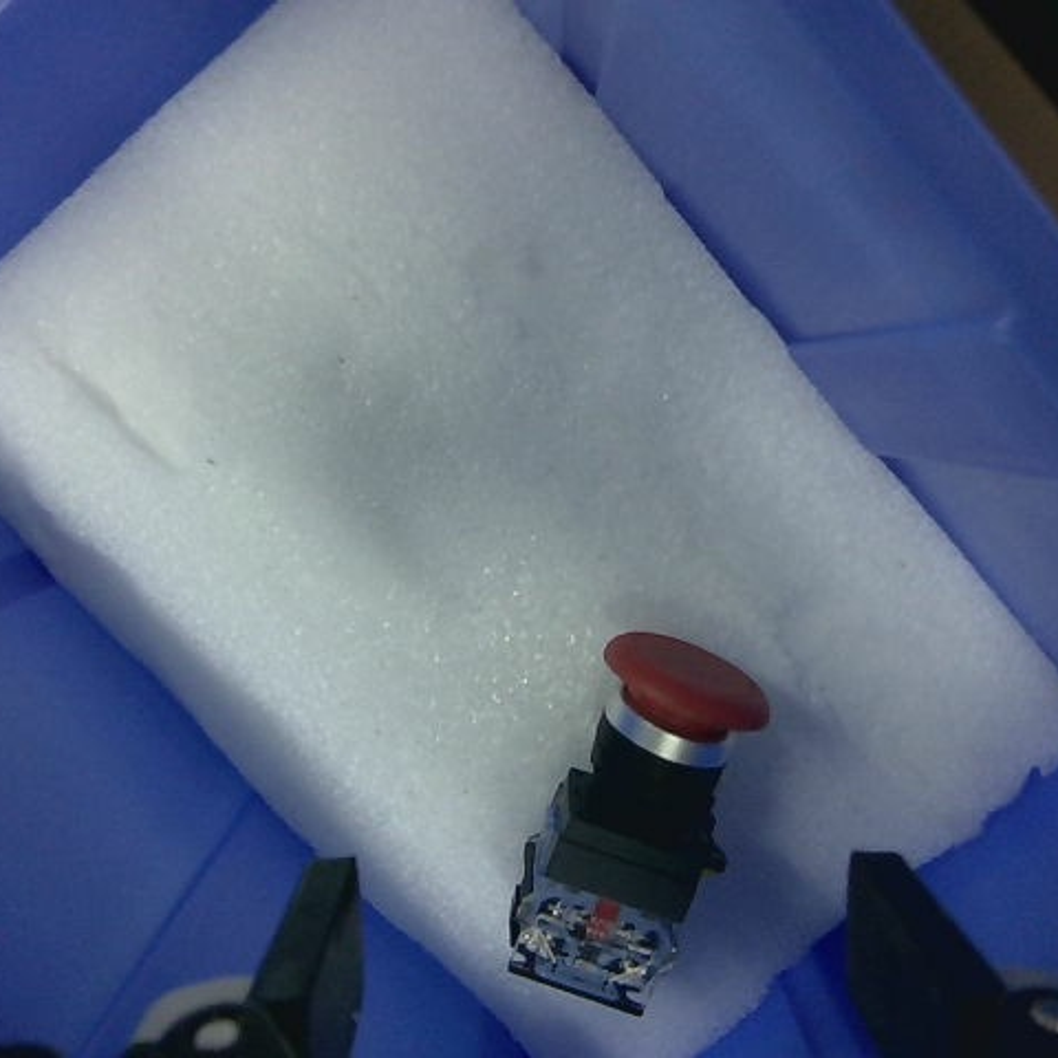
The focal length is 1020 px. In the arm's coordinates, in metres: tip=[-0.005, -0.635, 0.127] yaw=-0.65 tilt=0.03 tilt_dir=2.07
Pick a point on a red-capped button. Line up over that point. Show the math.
Red-capped button: pixel (682, 684)
Where the gripper would land: (585, 751)
Gap right in the image ≈ 0.021 m
Gap up in the image ≈ 0.019 m
Image right, in the arm's axes = (cos(yaw), sin(yaw)) = (cos(-0.65), sin(-0.65)) = (0.796, -0.605)
Image up, in the arm's axes = (-sin(yaw), cos(yaw)) = (0.605, 0.796)
Move = gap right × image right + gap up × image up = 0.021 × (0.796, -0.605) + 0.019 × (0.605, 0.796) = (0.028, 0.002) m
Goal = tip + move = (-0.005, -0.635) + (0.028, 0.002) = (0.023, -0.633) m
Distance to move = √(0.028² + 0.002²) = 0.028 m
Already lined up (within 0.02 m)? 0.028 ≥ 0.02, so no
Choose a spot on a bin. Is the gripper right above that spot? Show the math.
Bin: pixel (40, 854)
Where the gripper would land: (585, 751)
Gap right in the image ≈ -0.101 m
Gap up in the image ≈ -0.003 m
Image right, in the arm's axes = (cos(yaw), sin(yaw)) = (cos(-0.65), sin(-0.65)) = (0.796, -0.605)
Image up, in the arm's axes = (-sin(yaw), cos(yaw)) = (0.605, 0.796)
Move = gap right × image right + gap up × image up = -0.101 × (0.796, -0.605) + (-0.003) × (0.605, 0.796) = (-0.082, 0.059) m
Goal = tip + move = (-0.005, -0.635) + (-0.082, 0.059) = (-0.087, -0.576) m
Distance to move = √((-0.082)² + 0.059²) = 0.101 m
Lined up (within 0.02 m)? 0.101 ≥ 0.02, so no
